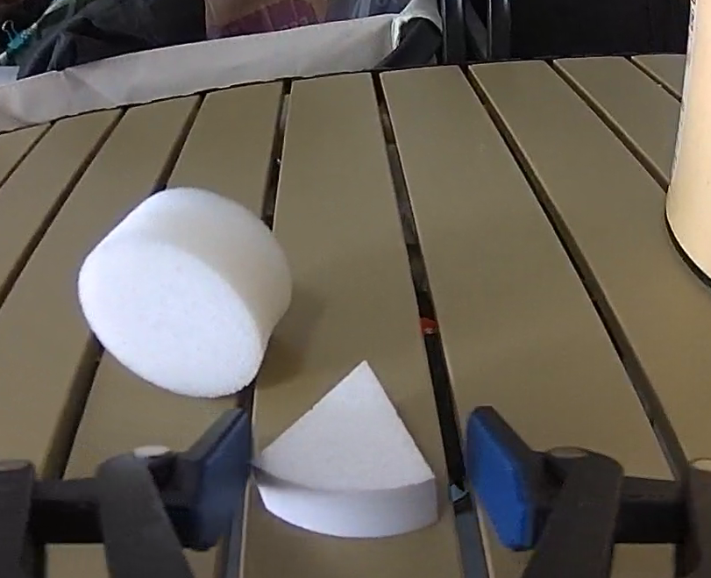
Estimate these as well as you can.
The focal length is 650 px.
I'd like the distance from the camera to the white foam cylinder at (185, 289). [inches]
6.9
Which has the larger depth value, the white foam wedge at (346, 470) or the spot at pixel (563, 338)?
spot at pixel (563, 338)
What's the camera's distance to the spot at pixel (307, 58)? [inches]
18.1
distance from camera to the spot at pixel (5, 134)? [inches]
17.5
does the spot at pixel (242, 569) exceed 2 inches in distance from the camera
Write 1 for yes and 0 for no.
1
